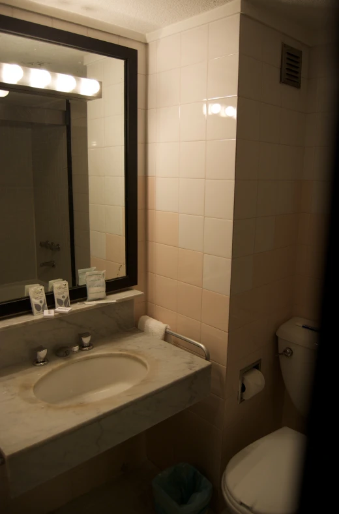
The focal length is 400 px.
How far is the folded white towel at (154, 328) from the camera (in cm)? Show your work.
Endpoints: (137, 323), (171, 338)
Actual size ≈ 17.3 cm
Size in the image = √((171 − 137)² + (338 − 323)²) = 37 px
Distance from the camera = focal length × actual size ÷ size in the image = 400 × 17.3 ÷ 37 = 187.0 cm
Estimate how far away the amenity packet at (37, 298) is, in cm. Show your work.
Endpoints: (35, 285), (40, 315)
Actual size ≈ 11.9 cm
Size in the image = √((40 − 35)² + (315 − 285)²) = 30 px
Distance from the camera = focal length × actual size ÷ size in the image = 400 × 11.9 ÷ 30 = 158.7 cm
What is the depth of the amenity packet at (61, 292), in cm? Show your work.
Endpoints: (60, 280), (63, 307)
Actual size ≈ 11.0 cm
Size in the image = √((63 − 60)² + (307 − 280)²) = 27 px
Distance from the camera = focal length × actual size ÷ size in the image = 400 × 11.0 ÷ 27 = 163.0 cm
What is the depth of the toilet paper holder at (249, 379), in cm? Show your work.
Endpoints: (260, 359), (239, 403)
Actual size ≈ 21.7 cm
Size in the image = √((260 − 239)² + (403 − 359)²) = 49 px
Distance from the camera = focal length × actual size ÷ size in the image = 400 × 21.7 ÷ 49 = 177.1 cm
